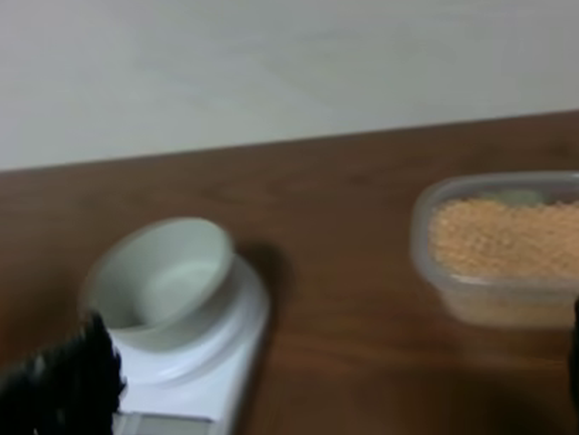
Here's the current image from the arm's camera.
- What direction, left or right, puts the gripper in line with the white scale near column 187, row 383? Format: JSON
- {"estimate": "left"}
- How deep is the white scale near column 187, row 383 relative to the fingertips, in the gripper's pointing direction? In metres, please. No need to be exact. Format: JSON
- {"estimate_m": 0.18}
